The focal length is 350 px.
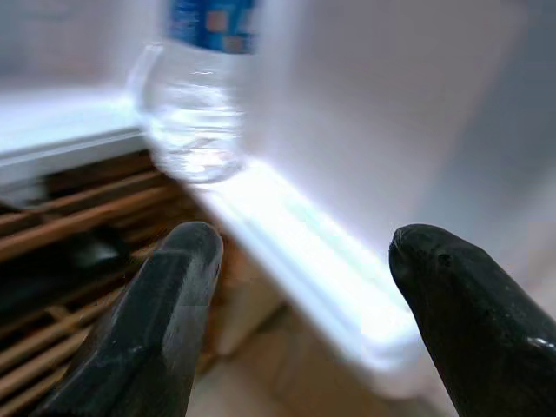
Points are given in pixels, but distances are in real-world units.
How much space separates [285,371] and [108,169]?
0.724m

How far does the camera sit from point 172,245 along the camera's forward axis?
79 millimetres

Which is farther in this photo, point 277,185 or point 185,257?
point 277,185

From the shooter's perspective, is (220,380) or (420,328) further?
(220,380)

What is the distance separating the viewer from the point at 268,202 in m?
0.276

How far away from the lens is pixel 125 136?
380 mm

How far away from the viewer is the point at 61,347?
0.407 meters

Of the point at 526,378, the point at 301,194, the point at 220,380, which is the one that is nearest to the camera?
the point at 526,378

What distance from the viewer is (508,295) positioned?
0.062 m

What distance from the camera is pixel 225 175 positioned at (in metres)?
0.281

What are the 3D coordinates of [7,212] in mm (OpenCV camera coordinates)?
(-244, 4, 309)

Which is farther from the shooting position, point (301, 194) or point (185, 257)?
point (301, 194)

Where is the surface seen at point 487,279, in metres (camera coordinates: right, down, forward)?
(0.040, 0.014, 0.066)

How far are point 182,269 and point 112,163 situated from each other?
1.240 ft

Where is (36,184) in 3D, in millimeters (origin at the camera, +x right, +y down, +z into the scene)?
(-231, -22, 328)

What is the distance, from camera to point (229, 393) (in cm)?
84.9

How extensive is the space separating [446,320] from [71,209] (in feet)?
1.140

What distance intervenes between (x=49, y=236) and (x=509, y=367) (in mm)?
342

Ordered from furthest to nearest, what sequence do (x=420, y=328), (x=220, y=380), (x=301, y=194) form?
(x=220, y=380) → (x=301, y=194) → (x=420, y=328)

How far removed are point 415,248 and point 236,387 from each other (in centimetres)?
90.0

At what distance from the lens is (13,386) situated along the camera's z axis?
0.376 metres

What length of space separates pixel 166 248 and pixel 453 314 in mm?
63

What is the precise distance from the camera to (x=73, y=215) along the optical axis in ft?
1.069
